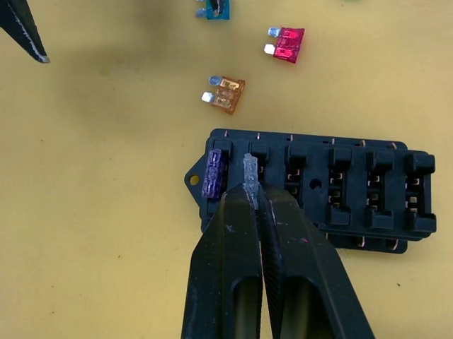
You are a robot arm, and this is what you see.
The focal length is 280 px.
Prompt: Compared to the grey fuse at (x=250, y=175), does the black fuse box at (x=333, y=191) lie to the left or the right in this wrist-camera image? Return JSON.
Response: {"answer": "right"}

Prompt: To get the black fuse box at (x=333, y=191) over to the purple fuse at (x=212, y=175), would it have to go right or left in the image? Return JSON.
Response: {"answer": "left"}

